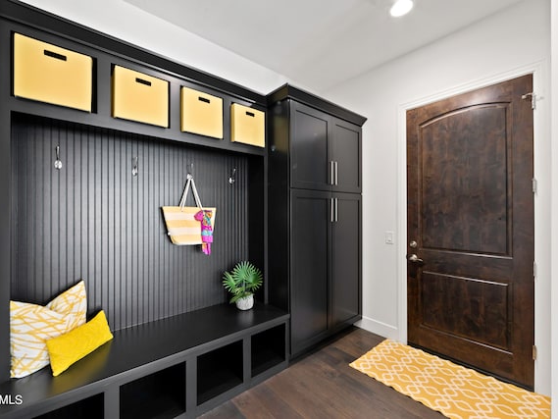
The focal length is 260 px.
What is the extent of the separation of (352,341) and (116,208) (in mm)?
2377

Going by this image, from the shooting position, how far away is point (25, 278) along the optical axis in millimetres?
1399

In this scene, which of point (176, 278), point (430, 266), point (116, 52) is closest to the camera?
point (116, 52)

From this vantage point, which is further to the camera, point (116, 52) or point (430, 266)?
point (430, 266)

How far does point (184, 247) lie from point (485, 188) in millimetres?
2387

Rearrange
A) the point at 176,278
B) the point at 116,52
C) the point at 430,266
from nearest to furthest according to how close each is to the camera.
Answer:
the point at 116,52 → the point at 176,278 → the point at 430,266

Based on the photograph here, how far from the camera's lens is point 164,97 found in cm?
167

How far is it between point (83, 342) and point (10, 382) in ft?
1.01

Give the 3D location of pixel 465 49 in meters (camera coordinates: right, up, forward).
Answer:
(1.51, 1.30, 2.22)

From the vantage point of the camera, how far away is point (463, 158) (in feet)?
7.30

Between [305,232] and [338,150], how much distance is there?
91 centimetres

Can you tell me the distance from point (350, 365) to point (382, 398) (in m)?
0.38

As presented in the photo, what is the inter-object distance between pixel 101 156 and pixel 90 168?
0.33 feet

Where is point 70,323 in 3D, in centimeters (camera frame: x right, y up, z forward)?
(-116, -63, 140)

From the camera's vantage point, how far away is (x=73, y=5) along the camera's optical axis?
5.27 feet

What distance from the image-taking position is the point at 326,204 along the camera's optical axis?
243 centimetres

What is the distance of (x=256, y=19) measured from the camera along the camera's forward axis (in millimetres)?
2055

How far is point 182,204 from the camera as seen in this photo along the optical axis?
6.50ft

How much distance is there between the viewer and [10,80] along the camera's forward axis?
1196mm

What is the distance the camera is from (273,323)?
6.53 feet

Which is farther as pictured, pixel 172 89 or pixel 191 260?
pixel 191 260

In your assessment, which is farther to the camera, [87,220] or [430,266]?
[430,266]

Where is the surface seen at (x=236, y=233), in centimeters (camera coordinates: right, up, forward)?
(-39, -21, 237)
